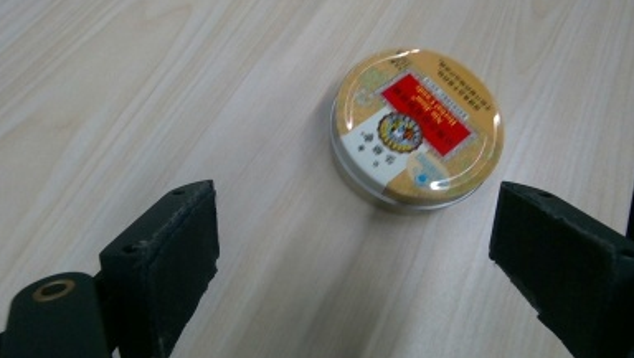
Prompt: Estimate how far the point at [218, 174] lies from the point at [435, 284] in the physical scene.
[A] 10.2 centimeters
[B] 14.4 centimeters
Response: A

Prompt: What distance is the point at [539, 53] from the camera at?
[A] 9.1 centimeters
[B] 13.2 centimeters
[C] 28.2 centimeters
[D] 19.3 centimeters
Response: D

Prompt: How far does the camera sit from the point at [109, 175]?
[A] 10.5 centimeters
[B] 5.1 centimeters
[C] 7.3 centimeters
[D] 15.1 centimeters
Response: D

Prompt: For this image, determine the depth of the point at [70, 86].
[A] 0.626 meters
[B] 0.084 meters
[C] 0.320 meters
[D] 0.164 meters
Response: D

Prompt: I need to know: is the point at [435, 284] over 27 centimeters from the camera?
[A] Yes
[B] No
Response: B

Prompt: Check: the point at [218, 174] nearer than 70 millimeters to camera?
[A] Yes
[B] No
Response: B

